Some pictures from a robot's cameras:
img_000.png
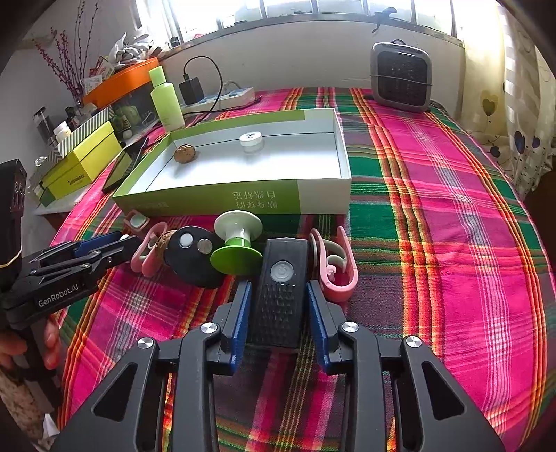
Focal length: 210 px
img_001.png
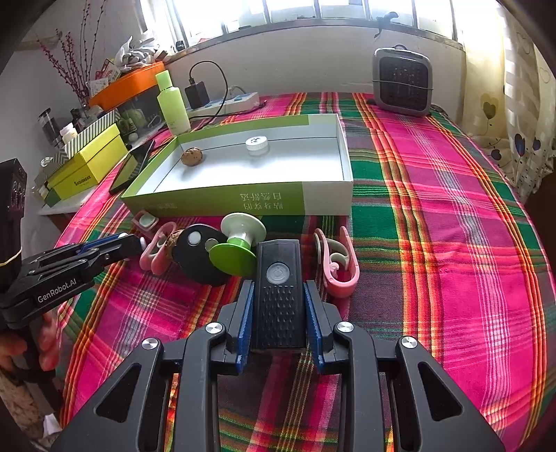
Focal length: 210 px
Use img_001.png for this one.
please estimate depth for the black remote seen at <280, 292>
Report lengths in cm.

10.9cm.

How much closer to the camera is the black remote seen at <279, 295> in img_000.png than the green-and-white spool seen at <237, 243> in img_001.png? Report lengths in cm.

2.8cm.

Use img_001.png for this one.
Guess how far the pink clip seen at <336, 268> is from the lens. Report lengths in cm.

12.5cm.

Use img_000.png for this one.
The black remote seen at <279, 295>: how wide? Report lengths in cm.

2.7cm.

